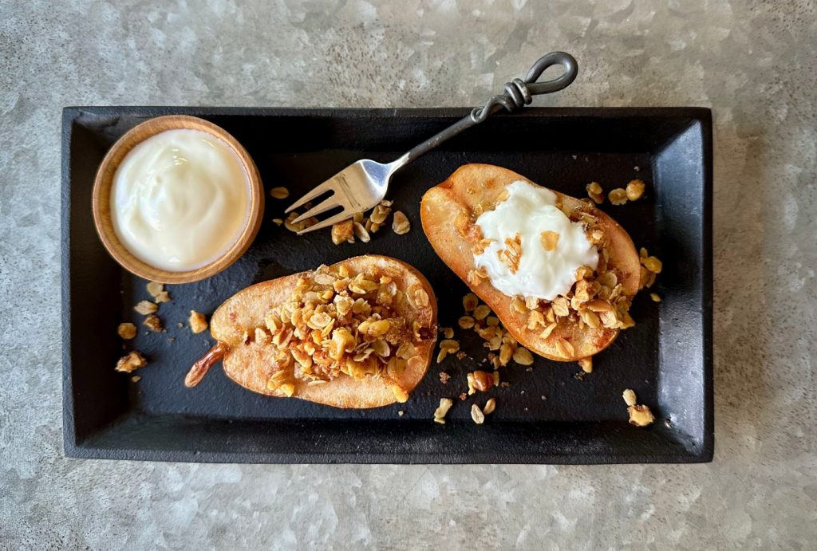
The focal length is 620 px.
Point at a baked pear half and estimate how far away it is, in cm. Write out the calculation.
Pixel: (329, 333)
Opposite edges: (195, 365), (435, 320)
Apparent size = √((435 − 195)² + (365 − 320)²) = 244 px
True size ≈ 10.9 cm
Distance from the camera = focal length × true size / apparent size = 620 × 10.9 / 244 = 27.7 cm
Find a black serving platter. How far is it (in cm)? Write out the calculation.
Pixel: (385, 435)
Opposite edges: (67, 317), (709, 278)
Apparent size = √((709 − 67)² + (317 − 278)²) = 643 px
True size ≈ 30.2 cm
Distance from the camera = focal length × true size / apparent size = 620 × 30.2 / 643 = 29.1 cm
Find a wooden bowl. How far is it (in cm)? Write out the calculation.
Pixel: (106, 190)
Opposite edges: (95, 186), (262, 214)
Apparent size = √((262 − 95)² + (214 − 186)²) = 169 px
True size ≈ 7.2 cm
Distance from the camera = focal length × true size / apparent size = 620 × 7.2 / 169 = 26.4 cm
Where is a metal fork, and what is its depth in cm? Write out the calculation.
Pixel: (376, 176)
Opposite edges: (294, 222), (575, 61)
Apparent size = √((575 − 294)² + (222 − 61)²) = 324 px
True size ≈ 15.1 cm
Distance from the camera = focal length × true size / apparent size = 620 × 15.1 / 324 = 28.9 cm
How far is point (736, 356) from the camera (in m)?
0.308
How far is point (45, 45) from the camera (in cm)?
31.6
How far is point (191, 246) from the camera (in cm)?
26.3
